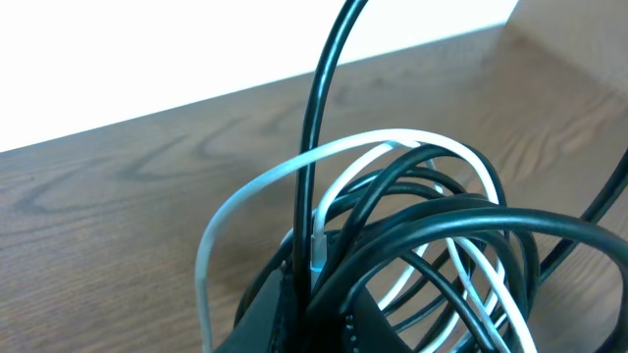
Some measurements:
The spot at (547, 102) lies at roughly 602 mm from the camera.
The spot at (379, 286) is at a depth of 355 mm.
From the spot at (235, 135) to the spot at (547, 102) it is 580 mm.
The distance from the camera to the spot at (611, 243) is 89 mm.
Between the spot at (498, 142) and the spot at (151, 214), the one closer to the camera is the spot at (151, 214).
